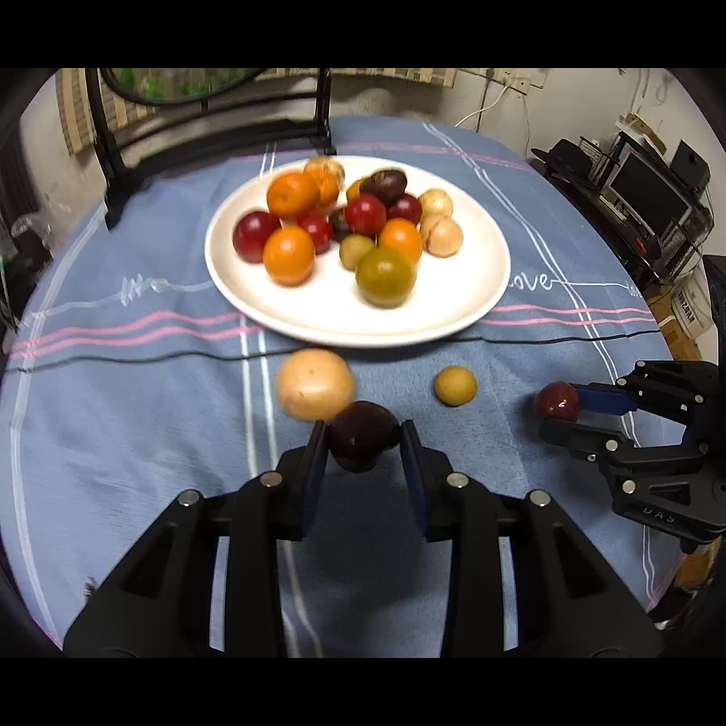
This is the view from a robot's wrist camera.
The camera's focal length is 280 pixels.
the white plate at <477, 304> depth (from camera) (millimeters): 177
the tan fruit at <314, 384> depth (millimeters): 143
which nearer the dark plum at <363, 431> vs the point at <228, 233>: dark plum at <363, 431>
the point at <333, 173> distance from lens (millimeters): 241
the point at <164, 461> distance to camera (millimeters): 131
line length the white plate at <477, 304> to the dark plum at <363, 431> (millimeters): 122
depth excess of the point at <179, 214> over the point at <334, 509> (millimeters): 105
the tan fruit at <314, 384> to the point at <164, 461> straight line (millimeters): 111
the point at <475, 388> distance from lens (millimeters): 162
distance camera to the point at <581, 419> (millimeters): 169
